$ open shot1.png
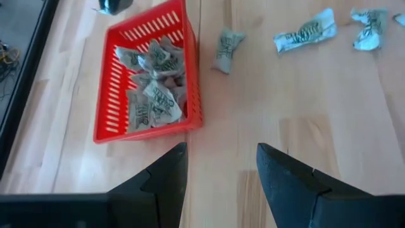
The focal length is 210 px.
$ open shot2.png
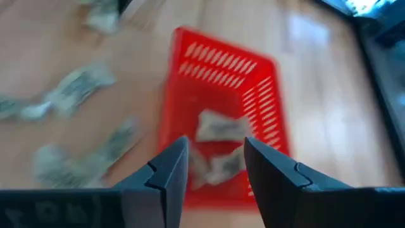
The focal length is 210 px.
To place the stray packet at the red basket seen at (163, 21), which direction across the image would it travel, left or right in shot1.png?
left
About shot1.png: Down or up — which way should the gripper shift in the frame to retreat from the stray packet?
down
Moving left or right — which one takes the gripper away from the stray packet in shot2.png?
right
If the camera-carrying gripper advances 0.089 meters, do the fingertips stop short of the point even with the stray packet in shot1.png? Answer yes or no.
yes
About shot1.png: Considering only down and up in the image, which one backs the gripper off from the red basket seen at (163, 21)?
down
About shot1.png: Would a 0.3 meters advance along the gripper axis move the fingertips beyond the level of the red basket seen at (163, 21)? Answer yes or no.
yes
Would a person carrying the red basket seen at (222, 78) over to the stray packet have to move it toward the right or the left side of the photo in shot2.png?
left
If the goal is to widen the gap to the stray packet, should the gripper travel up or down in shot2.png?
down
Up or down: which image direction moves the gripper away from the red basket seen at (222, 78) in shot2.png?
down
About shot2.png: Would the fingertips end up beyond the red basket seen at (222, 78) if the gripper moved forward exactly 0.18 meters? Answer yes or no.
yes
